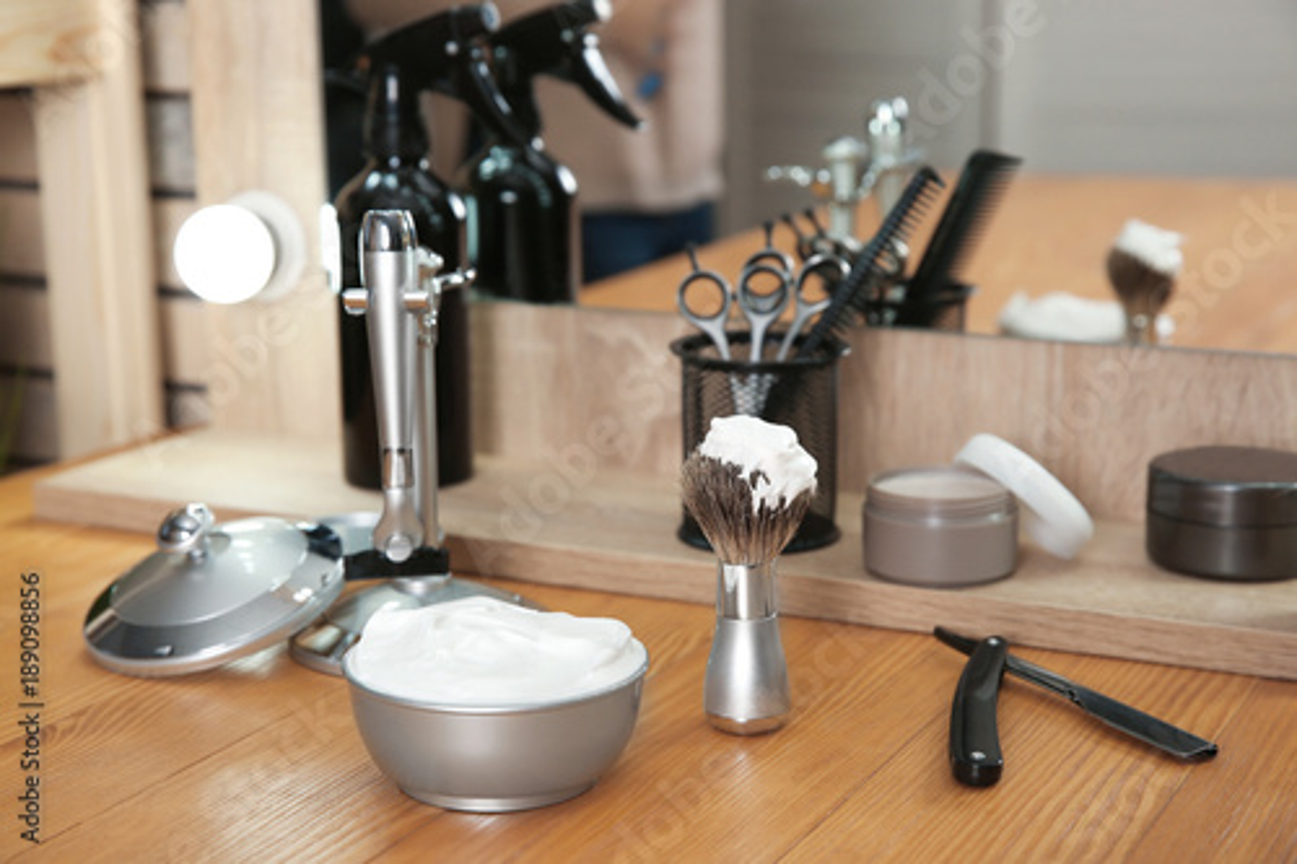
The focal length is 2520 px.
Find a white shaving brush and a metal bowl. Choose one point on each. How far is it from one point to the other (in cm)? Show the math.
White shaving brush: at (748, 548), depth ≈ 90.9 cm
Metal bowl: at (496, 745), depth ≈ 84.7 cm
Difference in the image plane ≈ 10.8 cm
Depth difference = 90.9 - 84.7 = 6.2 cm
Straight-line distance = sqrt(difference in the image plane^2 + depth difference^2) = sqrt(10.8^2 + 6.2^2) = 12.5 cm
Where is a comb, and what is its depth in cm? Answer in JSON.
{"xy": [872, 263], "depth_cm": 108.2}
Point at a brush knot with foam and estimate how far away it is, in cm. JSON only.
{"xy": [748, 489], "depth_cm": 89.3}
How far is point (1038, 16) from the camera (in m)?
1.12
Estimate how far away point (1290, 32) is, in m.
1.08
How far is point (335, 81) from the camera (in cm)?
126.0
